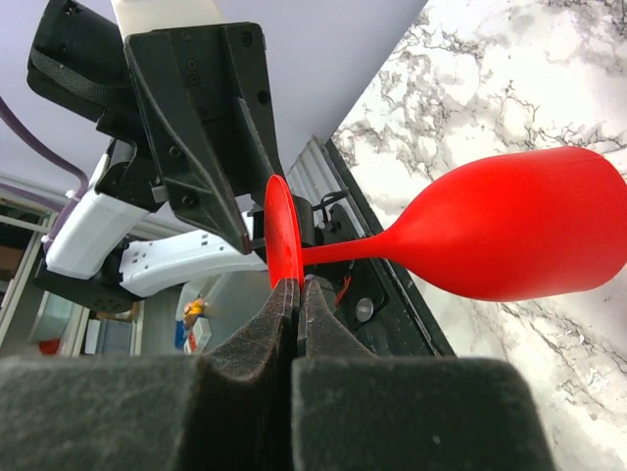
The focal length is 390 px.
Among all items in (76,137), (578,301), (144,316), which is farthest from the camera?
(144,316)

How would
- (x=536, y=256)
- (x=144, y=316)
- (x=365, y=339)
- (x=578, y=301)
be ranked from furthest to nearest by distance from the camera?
(x=144, y=316), (x=365, y=339), (x=578, y=301), (x=536, y=256)

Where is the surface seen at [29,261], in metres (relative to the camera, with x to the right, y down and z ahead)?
(-1.676, 0.136, 2.217)

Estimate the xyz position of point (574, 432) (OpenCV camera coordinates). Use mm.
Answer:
(188, 141, 277)

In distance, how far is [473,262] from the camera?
0.17 meters

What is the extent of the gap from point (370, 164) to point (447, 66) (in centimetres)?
16.2

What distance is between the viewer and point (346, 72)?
2.164 feet

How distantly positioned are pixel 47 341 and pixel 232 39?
2.55 meters

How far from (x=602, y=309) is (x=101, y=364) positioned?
34.6cm

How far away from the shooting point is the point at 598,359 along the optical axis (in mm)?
278

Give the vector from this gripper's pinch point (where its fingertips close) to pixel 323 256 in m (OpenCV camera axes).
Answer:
(0.009, -0.011, 0.028)

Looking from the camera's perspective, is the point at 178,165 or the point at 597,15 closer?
the point at 178,165

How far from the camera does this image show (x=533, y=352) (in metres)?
0.32

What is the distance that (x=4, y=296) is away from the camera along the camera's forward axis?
81.70 inches

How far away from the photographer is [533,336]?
318 millimetres

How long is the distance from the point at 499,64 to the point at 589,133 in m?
0.15

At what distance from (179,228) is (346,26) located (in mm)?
471

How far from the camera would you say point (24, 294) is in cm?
213.8

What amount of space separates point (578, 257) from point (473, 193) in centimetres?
5.7

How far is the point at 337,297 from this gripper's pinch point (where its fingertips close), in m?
0.38

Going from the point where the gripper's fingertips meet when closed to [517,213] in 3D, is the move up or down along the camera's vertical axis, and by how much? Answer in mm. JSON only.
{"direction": "up", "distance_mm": 31}

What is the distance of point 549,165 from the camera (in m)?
0.18

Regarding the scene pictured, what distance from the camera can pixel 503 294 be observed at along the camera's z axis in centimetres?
18.4

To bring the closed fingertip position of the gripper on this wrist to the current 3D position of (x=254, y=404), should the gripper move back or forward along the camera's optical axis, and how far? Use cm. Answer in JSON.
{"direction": "back", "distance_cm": 10.3}

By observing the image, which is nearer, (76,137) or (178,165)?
(178,165)

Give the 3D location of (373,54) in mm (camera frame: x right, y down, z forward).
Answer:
(97, -311, 648)

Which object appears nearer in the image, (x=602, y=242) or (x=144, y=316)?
(x=602, y=242)
